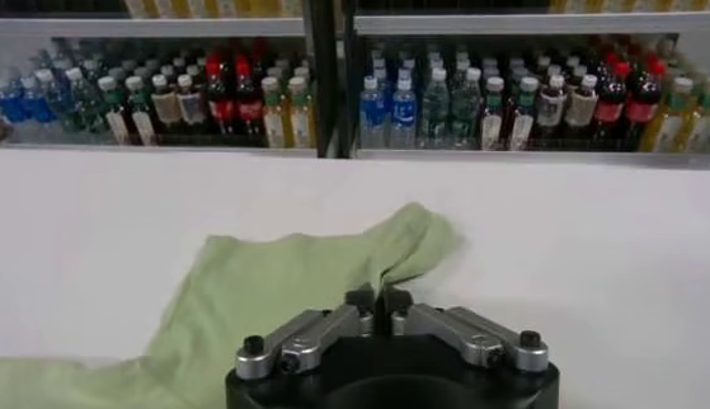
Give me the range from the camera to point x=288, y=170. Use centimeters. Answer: Roughly 32.5 centimeters.
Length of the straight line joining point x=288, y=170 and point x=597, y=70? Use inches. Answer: About 38.4 inches, straight-line.
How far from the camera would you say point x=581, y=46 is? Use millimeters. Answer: 1096 millimeters.
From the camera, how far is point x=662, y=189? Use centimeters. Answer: 28.9 centimeters.
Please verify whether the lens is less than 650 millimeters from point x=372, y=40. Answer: no
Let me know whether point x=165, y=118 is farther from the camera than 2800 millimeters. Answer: no
